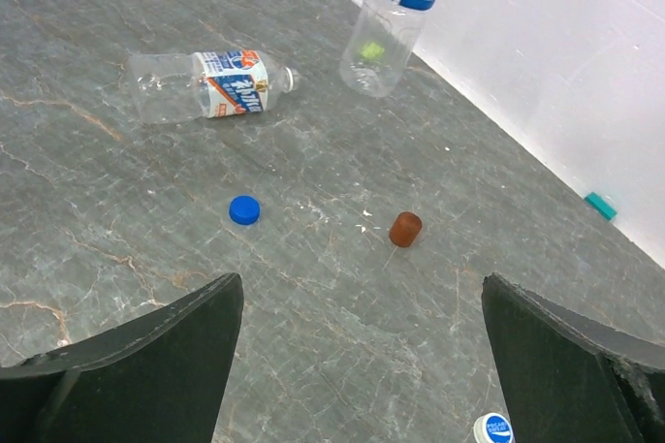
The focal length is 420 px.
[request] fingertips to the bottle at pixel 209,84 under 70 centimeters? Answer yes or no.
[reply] yes
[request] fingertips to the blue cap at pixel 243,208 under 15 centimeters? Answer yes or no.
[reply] no
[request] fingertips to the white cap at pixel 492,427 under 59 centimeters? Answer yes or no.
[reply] yes
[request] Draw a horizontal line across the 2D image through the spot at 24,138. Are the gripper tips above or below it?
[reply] below
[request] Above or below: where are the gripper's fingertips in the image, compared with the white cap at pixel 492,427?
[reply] above
